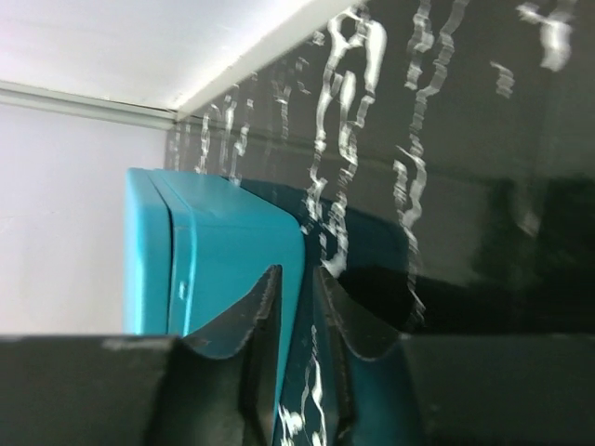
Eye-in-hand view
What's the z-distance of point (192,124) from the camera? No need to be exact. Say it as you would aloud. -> Forty-one centimetres
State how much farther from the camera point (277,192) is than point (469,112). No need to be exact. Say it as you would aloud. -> Eleven centimetres
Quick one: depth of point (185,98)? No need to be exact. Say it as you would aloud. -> Fifty centimetres
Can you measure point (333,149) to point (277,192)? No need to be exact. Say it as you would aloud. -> Six centimetres
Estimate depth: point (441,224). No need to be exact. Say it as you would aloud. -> Eleven centimetres
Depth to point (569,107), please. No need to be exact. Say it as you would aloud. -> Eight centimetres
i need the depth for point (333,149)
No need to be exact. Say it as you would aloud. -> Sixteen centimetres
